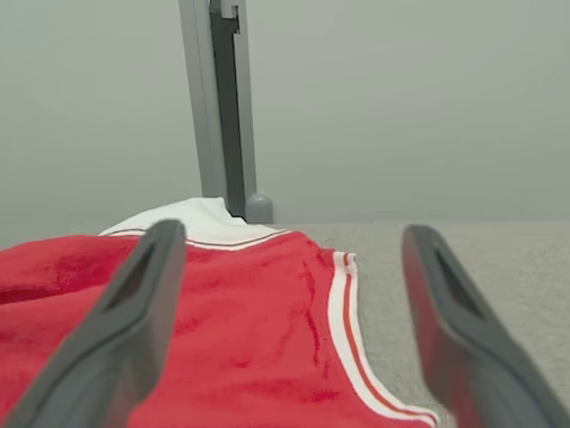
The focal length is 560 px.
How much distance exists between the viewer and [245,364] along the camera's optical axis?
271mm

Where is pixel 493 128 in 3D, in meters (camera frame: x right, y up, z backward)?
(0.273, 0.113, -0.721)

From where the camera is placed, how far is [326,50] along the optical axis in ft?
2.30

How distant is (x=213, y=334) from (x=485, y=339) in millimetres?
229

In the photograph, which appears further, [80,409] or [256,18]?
[256,18]

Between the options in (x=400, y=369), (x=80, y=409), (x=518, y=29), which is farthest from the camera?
(x=518, y=29)

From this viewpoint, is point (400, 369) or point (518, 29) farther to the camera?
point (518, 29)

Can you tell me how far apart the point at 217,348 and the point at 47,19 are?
0.58 meters

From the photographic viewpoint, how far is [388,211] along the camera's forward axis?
0.78 m

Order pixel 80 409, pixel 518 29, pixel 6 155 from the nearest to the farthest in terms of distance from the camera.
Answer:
1. pixel 80 409
2. pixel 518 29
3. pixel 6 155

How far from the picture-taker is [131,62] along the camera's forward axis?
2.349 ft

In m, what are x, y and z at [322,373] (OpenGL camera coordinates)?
(0.018, -0.076, -0.261)

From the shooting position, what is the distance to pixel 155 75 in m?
0.72

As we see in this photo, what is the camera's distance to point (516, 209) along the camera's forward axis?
76.3 cm

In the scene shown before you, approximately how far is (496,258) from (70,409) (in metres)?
0.36

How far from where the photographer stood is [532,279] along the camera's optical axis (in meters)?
0.35

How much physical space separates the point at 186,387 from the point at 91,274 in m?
0.11

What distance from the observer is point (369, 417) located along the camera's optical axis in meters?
0.23

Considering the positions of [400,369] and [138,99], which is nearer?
[400,369]

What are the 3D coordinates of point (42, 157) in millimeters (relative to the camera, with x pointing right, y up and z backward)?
(-332, 78, -772)

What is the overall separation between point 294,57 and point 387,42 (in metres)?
0.12

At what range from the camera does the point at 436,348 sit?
0.09 metres

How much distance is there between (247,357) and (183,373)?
3.3cm
